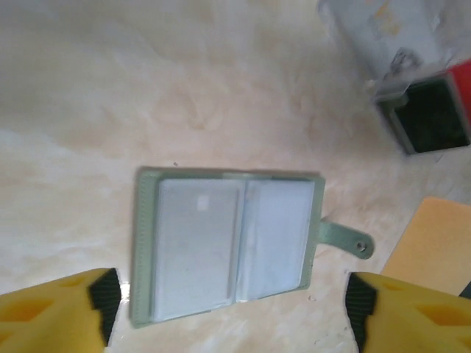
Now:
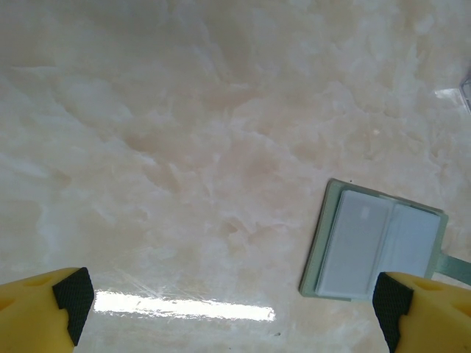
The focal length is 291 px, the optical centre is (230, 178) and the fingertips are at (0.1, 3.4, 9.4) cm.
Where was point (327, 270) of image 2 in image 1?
[161, 288]
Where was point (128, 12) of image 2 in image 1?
out of view
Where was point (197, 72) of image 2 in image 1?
out of view
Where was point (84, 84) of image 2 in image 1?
out of view
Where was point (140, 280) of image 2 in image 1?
out of view
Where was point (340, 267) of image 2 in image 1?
[181, 279]
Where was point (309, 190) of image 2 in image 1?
[107, 191]
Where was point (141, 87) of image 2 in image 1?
out of view
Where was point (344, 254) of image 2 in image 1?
[182, 262]
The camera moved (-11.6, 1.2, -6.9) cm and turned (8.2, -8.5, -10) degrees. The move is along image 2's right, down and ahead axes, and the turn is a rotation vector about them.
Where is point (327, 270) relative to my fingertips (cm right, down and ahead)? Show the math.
Match in image 1: (161, 288)
Lens distortion: small
Corrected for the turn = (161, 288) rotated by (-8.2, 8.5, 10) degrees = (180, 324)
Shift in x = 180 − 327 = -147 px
Pixels from centre = 180 − 230 = -50 px
Depth = (focal length × move right − pixels from centre × move ahead) ÷ shift = (291 × (-11.6) − (-50) × (-6.9)) ÷ (-147) = (-3375.6 − 345) ÷ (-147) = -3720.6 ÷ (-147) = 25.3 cm
Right of the camera = (x − centre x) × depth ÷ focal length = (327 − 230) × 25.3 ÷ 291 = 8.4 cm
Down from the camera = (y − centre y) × depth ÷ focal length = (270 − 178) × 25.3 ÷ 291 = 8.0 cm
From the fingertips = (right, down, depth) − fingertips = (8.4, 8.0, 25.3) − (0.1, 3.4, 9.4) = (8.3, 4.6, 15.9) cm
Is that point where the fingertips would close? no
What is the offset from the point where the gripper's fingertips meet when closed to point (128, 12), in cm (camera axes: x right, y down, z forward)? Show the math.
Match in image 1: out of view, so can't triangulate
Depth by eye ≈ 18.4 cm
Right of the camera ≈ -6.6 cm
Down from the camera ≈ -10.7 cm
From the fingertips = (right, down, depth) − fingertips = (-6.6, -10.7, 18.4) − (0.1, 3.4, 9.4) = (-6.7, -14.1, 9.0) cm
Is that point where the fingertips would close? no
